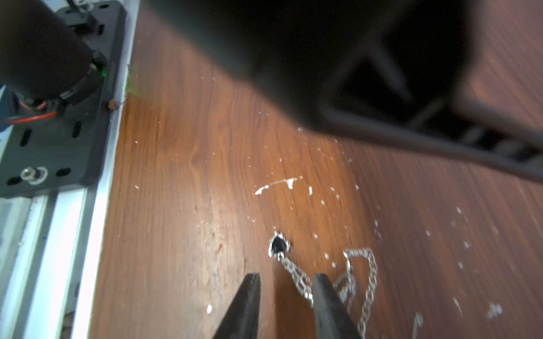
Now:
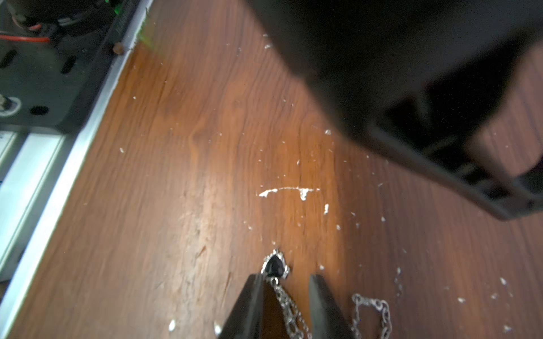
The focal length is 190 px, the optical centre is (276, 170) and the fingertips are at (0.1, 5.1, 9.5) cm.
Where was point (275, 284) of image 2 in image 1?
[281, 258]
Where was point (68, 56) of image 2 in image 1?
[74, 122]
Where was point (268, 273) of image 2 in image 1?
[274, 251]
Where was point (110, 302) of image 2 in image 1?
[157, 304]
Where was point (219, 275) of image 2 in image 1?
[237, 262]
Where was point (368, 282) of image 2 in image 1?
[354, 237]
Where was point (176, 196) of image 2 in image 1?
[190, 211]
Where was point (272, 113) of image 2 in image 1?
[251, 125]
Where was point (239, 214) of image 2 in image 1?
[243, 212]
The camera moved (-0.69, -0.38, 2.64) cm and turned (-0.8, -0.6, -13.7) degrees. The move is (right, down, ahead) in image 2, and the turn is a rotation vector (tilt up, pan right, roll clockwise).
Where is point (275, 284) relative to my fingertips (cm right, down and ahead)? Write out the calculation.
In image 1: (281, 258)
Lens distortion: small
Without the rotation = (281, 258) rotated by (0.8, 0.6, 13.7) degrees = (262, 254)
Parallax in y = 254 - 284 = -30 px
Pixels from centre = 254 - 170 = 84 px
Depth = (focal length * move down - pixels from centre * move ahead) / parallax = (190 * (-0.38) - 84 * 2.64) / (-30) = (-72.2 - 221.76) / (-30) = -293.96 / (-30) = 9.8 cm
Right of the camera ≈ 0.0 cm
Down from the camera ≈ 5.5 cm
Offset = (right, down, depth) - fingertips = (0.0, 5.5, 9.8) - (0.1, 5.1, 9.5) = (-0.1, 0.4, 0.3) cm
Between the fingers? yes
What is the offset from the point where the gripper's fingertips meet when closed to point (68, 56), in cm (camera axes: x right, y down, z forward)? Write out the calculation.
In image 1: (74, 122)
Lens distortion: small
Without the rotation = (74, 122) rotated by (0.8, 0.6, 13.7) degrees = (94, 74)
Parallax in x = 94 - 68 = 26 px
Pixels from centre = 94 - 276 = -182 px
Depth = (focal length * move right - pixels from centre * move ahead) / parallax = (190 * (-0.69) - (-182) * 2.64) / 26 = (-131.1 - (-480.48)) / 26 = 349.38 / 26 = 13.4 cm
Right of the camera ≈ -14.7 cm
Down from the camera ≈ -7.5 cm
Offset = (right, down, depth) - fingertips = (-14.7, -7.5, 13.4) - (0.1, 5.1, 9.5) = (-14.8, -12.6, 3.9) cm
Between the fingers? no
